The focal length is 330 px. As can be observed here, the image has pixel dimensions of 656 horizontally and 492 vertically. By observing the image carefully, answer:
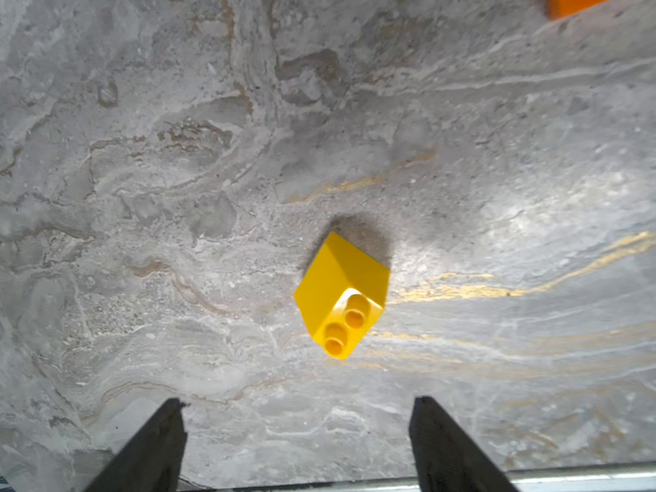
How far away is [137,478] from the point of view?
0.223 feet

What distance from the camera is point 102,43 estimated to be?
0.144 meters

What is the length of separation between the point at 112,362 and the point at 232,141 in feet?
0.628

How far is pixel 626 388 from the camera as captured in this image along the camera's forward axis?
0.478 ft

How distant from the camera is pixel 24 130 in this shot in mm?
176

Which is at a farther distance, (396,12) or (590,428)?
(590,428)

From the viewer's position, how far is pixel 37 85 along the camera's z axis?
162mm

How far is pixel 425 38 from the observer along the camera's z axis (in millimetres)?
115

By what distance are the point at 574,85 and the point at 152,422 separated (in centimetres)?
15.3

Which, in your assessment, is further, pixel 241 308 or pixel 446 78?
pixel 241 308

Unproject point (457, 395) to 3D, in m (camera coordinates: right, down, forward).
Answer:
(0.061, 0.066, 0.168)

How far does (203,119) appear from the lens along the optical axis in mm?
146

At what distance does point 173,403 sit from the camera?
0.293 ft

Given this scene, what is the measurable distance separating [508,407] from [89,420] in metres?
0.318

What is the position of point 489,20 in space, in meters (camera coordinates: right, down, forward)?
(0.052, -0.068, 0.109)

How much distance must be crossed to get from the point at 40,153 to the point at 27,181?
0.085ft

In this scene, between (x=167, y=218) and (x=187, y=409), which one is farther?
(x=187, y=409)

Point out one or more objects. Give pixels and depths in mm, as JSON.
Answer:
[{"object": "loose yellow brick", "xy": [342, 295], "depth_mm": 128}]
